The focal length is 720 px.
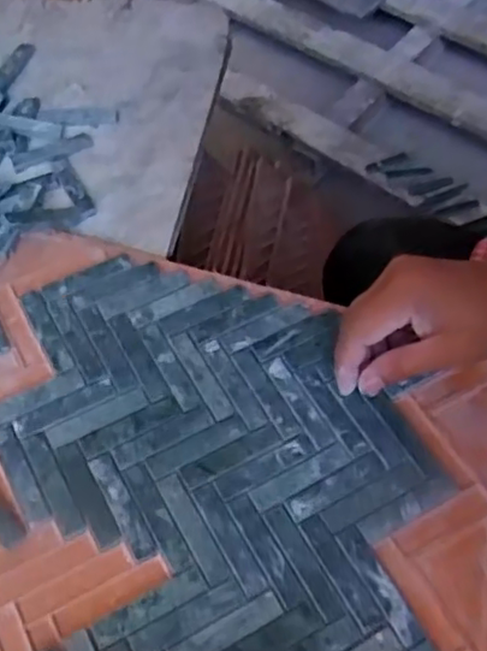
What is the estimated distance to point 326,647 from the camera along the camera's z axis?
1.246ft

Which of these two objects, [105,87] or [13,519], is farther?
[105,87]

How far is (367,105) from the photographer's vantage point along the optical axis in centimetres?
113.6

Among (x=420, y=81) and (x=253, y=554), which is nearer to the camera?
(x=253, y=554)

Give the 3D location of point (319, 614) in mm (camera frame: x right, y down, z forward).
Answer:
(38, 150, 387)

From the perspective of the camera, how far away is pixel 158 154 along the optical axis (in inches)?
21.32

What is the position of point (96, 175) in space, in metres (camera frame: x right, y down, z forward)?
(-0.110, -0.112, 0.529)

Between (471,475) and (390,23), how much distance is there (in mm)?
1010

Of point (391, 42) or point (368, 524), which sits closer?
point (368, 524)

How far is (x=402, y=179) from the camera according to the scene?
1.017 meters

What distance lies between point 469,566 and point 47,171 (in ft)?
1.261

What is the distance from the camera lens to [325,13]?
1.244m

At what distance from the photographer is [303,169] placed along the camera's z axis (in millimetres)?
1114

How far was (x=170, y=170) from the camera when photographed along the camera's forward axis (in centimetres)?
53.2

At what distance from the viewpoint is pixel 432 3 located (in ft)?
4.192

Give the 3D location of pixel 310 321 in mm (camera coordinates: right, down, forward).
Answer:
(42, -3, 473)

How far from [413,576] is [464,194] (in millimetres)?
698

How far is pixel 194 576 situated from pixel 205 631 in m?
0.027

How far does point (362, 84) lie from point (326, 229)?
1.413 ft

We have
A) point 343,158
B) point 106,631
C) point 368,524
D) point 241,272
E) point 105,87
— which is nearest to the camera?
point 106,631

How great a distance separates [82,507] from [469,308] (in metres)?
0.236

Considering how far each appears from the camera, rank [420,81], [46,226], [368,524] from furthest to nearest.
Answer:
1. [420,81]
2. [46,226]
3. [368,524]

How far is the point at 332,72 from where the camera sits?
1.168 meters
